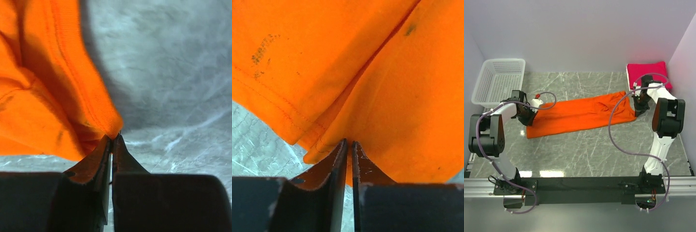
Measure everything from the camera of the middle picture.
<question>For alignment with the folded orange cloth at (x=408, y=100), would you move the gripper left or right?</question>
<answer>right</answer>
